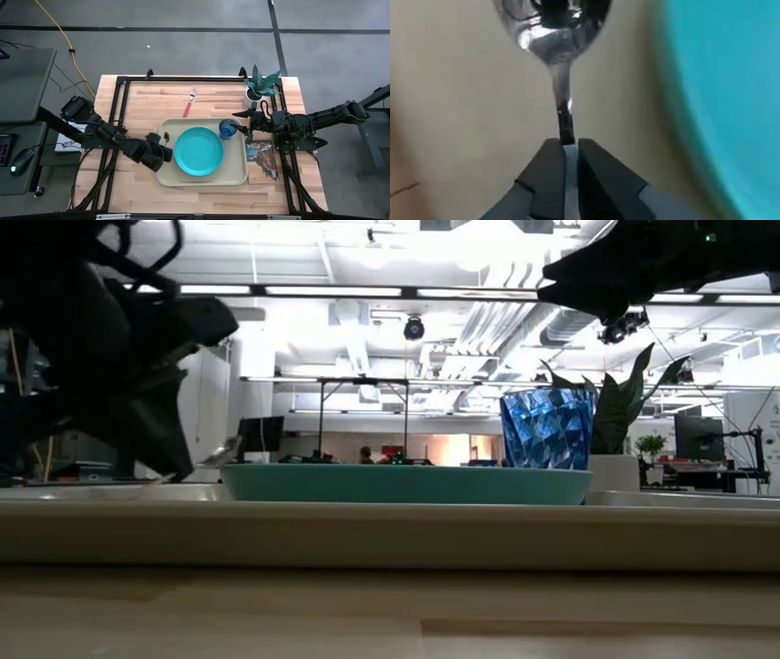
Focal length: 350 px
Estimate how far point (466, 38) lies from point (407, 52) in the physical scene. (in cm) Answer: 2.2 centimeters
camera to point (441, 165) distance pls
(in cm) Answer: 12.0 centimeters
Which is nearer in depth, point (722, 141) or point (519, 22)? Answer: point (519, 22)
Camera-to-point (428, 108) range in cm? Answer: 12.2 centimeters
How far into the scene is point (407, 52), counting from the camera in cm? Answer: 12.0 centimeters
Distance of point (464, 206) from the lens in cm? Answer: 12.4 centimeters
